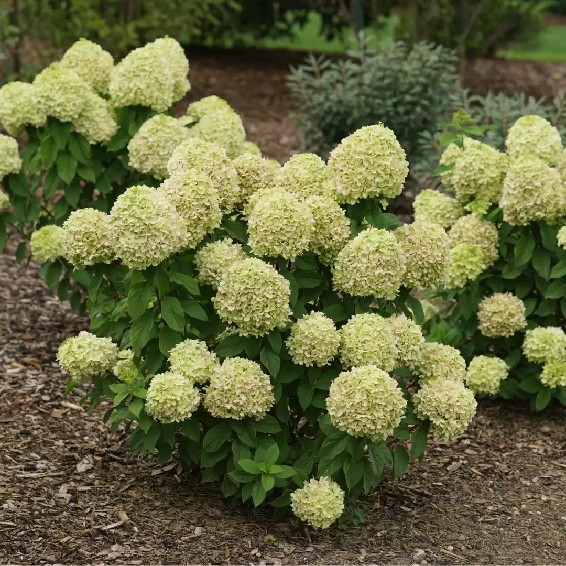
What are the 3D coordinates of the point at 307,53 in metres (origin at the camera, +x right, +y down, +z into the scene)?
(0.40, -3.76, 13.63)

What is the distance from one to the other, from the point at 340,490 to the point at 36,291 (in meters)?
3.32

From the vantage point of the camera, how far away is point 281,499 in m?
3.11

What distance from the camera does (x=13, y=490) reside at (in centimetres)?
329

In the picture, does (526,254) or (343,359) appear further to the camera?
(526,254)

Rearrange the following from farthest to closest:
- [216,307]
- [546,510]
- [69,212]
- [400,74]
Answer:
[400,74] → [69,212] → [546,510] → [216,307]

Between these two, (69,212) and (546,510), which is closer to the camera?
(546,510)

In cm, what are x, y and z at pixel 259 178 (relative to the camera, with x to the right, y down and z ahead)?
(-9, -40, 321)

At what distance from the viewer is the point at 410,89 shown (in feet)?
23.1

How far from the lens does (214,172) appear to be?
3037mm

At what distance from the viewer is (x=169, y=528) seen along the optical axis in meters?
3.12

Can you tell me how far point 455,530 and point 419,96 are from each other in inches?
179

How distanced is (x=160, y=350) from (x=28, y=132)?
6.22 ft

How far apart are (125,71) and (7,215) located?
1166 millimetres

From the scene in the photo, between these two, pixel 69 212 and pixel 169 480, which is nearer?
pixel 169 480

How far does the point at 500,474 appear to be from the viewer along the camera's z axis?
377 cm

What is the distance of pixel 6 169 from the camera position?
4.34 m

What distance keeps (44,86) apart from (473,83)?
8.61 m

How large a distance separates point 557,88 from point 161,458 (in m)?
10.1

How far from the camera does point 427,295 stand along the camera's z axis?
4609 millimetres

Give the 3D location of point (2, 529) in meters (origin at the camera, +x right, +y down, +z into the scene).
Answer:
(-1.02, 0.89, 3.03)

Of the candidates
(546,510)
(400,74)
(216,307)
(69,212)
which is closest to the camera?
(216,307)

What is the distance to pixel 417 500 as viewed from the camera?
3.50m
